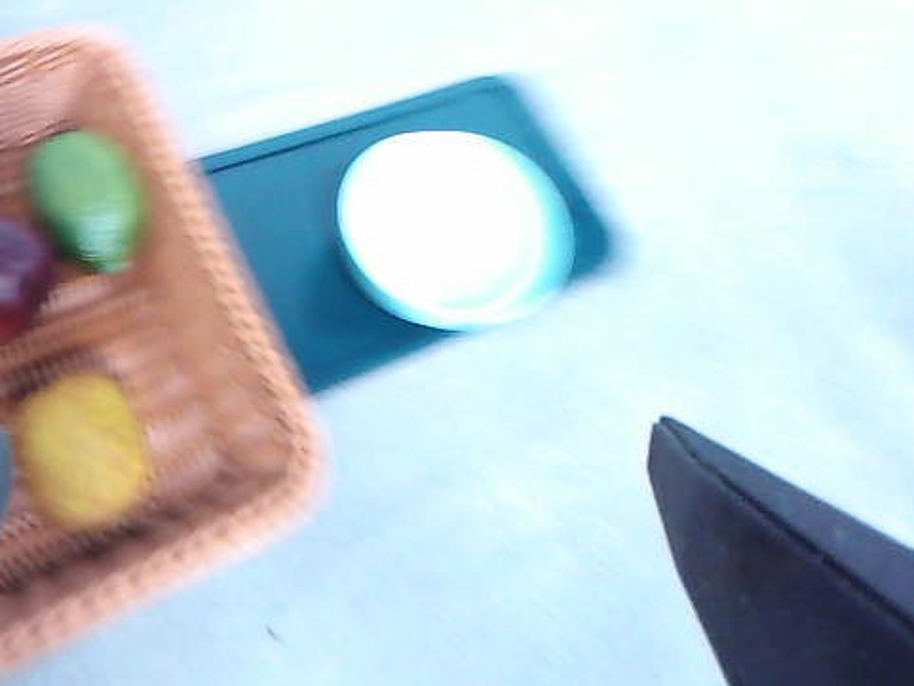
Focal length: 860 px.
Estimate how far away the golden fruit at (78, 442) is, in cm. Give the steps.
True size ≈ 6.9 cm
Edges: (56, 381), (108, 526)
Size in pixels = √((108 − 56)² + (526 − 381)²) = 154 px
Distance = focal length × true size / size in pixels = 860 × 6.9 / 154 = 38.5 cm
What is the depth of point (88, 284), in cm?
47.0
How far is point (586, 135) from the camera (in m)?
0.61
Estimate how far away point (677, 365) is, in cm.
53.7
